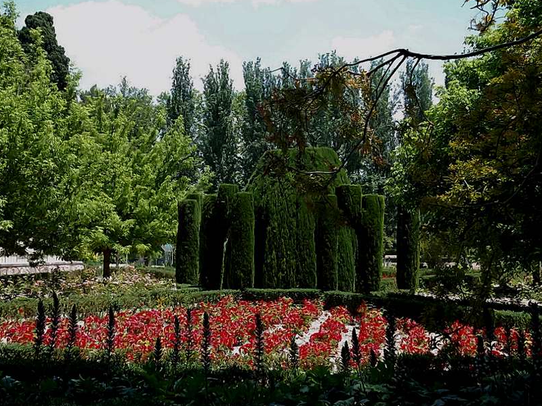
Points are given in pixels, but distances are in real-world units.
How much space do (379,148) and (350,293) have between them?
6898 millimetres

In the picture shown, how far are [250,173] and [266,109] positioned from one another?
92.8ft

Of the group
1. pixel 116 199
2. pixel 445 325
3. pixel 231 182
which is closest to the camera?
pixel 445 325

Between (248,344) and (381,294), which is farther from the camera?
(381,294)

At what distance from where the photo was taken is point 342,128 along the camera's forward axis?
4778 mm

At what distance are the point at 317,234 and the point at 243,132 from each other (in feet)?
70.9

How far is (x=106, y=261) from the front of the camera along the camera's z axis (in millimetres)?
18843

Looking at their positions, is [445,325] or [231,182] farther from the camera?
[231,182]

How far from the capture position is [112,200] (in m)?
17.4

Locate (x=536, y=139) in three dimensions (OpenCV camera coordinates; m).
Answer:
(2.20, -0.52, 4.25)

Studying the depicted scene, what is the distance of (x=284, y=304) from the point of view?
33.4 ft

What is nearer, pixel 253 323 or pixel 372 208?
pixel 253 323

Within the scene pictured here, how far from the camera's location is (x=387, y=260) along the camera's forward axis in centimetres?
3547

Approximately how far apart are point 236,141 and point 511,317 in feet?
83.7

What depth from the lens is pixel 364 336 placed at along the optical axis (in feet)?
23.8

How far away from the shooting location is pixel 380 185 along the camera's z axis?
106 feet

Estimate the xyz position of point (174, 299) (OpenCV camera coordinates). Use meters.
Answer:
(-2.18, 2.18, 11.43)

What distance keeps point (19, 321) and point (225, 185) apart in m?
5.81

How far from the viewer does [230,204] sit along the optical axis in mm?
12965

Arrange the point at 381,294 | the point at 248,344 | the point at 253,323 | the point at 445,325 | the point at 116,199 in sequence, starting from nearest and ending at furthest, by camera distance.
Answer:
1. the point at 445,325
2. the point at 248,344
3. the point at 253,323
4. the point at 381,294
5. the point at 116,199

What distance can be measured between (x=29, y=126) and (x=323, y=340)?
8.65 metres

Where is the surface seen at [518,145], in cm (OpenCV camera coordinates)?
(238, -56, 494)

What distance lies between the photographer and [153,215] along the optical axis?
1925 centimetres
